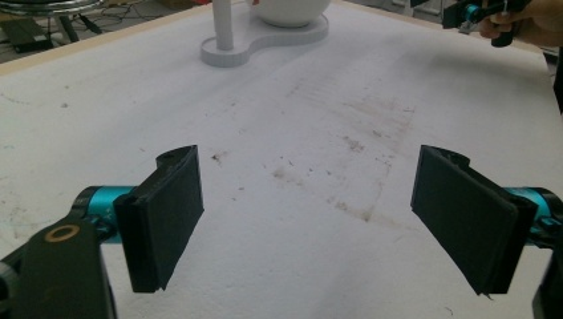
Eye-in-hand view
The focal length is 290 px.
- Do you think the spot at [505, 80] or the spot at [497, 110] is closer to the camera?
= spot at [497, 110]
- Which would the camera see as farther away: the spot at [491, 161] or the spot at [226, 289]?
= spot at [491, 161]
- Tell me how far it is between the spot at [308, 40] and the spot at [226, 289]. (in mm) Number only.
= 350
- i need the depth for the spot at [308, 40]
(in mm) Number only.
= 402
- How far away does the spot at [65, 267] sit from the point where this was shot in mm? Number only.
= 52
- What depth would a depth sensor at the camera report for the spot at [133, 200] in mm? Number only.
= 68
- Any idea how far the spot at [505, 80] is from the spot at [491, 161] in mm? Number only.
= 200
